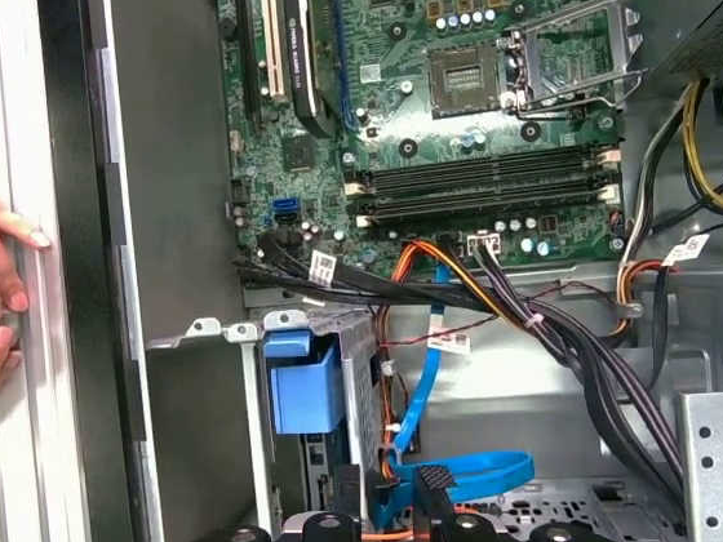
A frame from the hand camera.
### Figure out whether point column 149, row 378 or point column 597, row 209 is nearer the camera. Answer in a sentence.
Of point column 597, row 209 and point column 149, row 378, the lower depth value goes to point column 149, row 378.

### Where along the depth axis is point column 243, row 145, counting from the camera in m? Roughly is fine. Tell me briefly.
The camera depth at point column 243, row 145 is 0.35 metres.

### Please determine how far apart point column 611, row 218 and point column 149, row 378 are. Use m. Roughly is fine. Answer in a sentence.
The estimated distance from point column 149, row 378 to point column 611, row 218 is 0.26 metres.

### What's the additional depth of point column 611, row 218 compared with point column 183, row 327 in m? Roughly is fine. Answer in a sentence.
How much farther point column 611, row 218 is than point column 183, row 327 from the camera: 0.04 metres.

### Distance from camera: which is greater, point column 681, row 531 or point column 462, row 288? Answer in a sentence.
Of the two, point column 681, row 531 and point column 462, row 288, the farther is point column 462, row 288.

